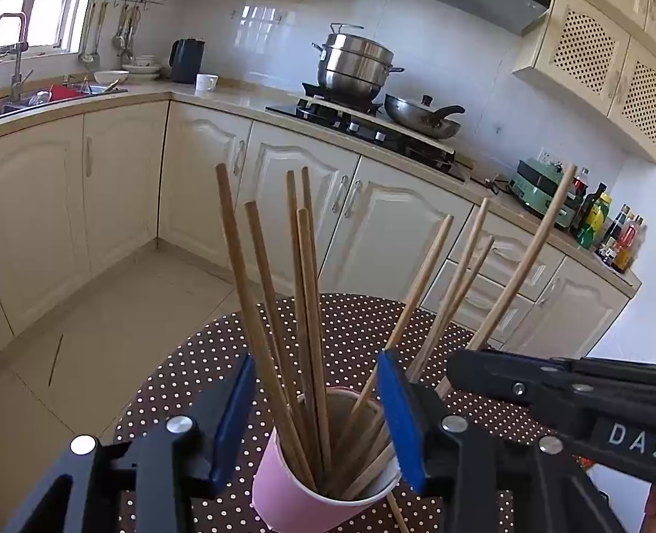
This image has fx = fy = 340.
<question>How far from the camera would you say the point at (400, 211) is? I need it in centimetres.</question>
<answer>about 102.3 cm</answer>
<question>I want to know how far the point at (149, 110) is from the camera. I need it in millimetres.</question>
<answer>about 979 mm</answer>
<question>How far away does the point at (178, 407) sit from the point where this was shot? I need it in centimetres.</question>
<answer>about 25.8 cm</answer>
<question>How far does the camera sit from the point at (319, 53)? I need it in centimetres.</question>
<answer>about 133.2 cm</answer>
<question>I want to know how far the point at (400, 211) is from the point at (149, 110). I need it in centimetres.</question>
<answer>about 93.9 cm</answer>
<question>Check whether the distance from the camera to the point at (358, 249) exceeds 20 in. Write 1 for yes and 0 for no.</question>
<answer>1</answer>
